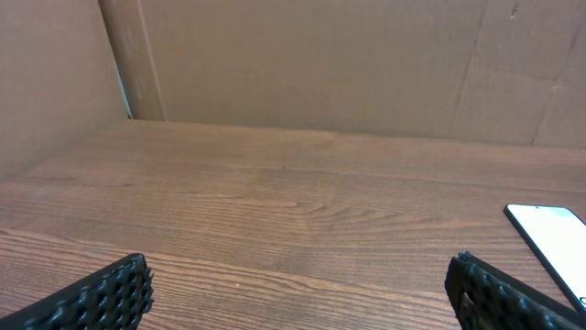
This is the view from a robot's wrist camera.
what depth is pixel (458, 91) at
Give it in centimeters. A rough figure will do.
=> About 54 cm.
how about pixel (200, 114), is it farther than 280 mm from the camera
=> Yes.
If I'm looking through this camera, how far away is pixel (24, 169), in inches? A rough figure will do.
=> About 20 in.
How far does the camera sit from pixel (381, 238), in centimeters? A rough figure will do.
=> About 34 cm.
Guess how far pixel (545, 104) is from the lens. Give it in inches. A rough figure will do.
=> About 20 in.
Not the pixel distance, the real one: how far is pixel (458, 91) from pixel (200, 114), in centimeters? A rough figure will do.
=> About 54 cm.
